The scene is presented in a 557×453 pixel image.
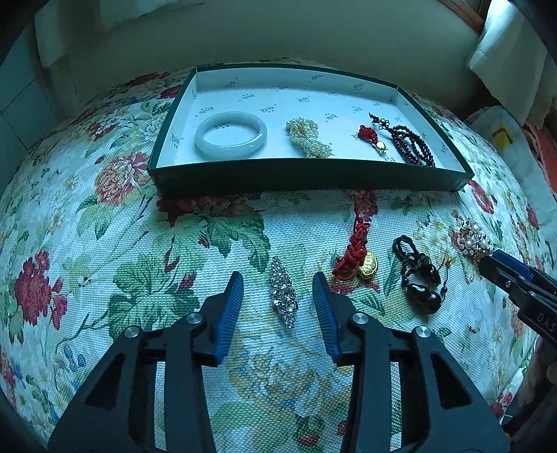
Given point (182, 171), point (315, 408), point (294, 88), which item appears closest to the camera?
point (315, 408)

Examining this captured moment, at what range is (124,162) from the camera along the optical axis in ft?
0.552

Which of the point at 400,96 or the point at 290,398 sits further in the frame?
the point at 400,96

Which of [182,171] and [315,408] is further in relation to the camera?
[182,171]

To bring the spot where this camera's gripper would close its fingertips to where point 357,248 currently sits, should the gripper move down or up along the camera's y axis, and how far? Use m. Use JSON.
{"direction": "up", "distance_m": 0.019}

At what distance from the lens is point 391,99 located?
0.288 meters

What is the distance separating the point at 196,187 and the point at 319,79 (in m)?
0.254

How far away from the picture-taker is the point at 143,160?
17.1 cm

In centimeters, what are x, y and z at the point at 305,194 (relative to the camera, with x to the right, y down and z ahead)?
(2.1, -2.4, 16.7)

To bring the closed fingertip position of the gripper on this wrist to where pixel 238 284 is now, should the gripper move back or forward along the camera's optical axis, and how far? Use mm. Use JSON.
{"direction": "back", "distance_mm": 20}

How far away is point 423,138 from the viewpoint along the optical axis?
0.246 metres

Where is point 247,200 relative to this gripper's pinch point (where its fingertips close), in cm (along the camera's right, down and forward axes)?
(-2.3, -5.3, 2.9)

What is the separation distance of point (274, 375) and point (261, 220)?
104 mm

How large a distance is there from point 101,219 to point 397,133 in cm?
32.6

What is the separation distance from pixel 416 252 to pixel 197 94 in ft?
1.021

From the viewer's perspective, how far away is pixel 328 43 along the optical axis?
38.0 centimetres

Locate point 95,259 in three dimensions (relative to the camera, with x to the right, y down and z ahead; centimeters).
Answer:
(-14.3, 2.7, 12.0)

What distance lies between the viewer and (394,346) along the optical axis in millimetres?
63

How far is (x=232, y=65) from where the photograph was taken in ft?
0.766

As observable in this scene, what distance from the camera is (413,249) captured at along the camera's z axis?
14.4 cm

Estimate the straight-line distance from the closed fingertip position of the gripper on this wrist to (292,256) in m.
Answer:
0.020

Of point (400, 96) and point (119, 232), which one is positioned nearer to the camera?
point (119, 232)

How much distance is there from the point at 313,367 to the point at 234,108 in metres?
0.261

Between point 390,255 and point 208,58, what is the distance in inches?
20.26

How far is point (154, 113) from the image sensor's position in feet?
0.715

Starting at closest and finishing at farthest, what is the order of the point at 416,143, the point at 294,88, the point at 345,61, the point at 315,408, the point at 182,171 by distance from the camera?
the point at 315,408 → the point at 182,171 → the point at 416,143 → the point at 294,88 → the point at 345,61

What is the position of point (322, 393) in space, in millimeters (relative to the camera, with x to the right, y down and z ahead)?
(26, 100, 97)
